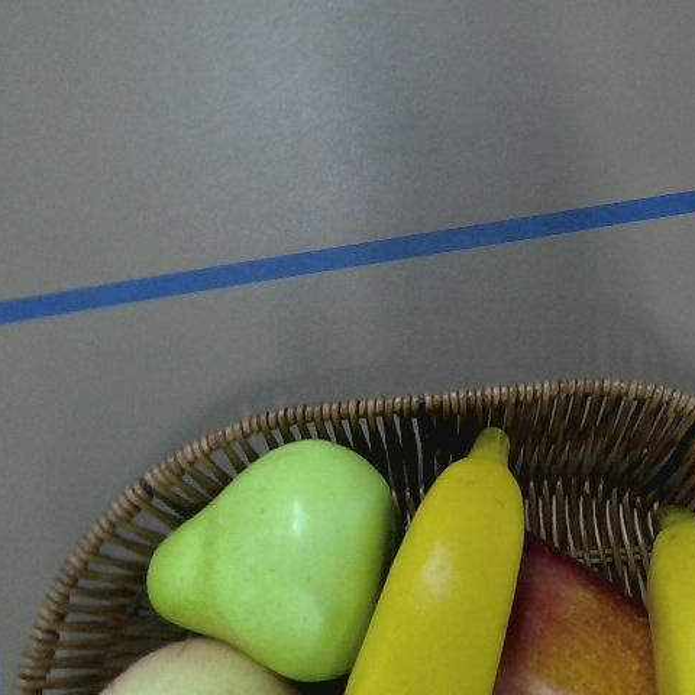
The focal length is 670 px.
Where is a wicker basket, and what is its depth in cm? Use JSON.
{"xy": [605, 449], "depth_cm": 25.6}
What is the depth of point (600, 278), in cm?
29.0
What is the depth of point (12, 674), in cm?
26.2
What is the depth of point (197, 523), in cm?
22.4
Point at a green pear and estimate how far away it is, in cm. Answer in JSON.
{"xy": [274, 572], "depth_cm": 19.9}
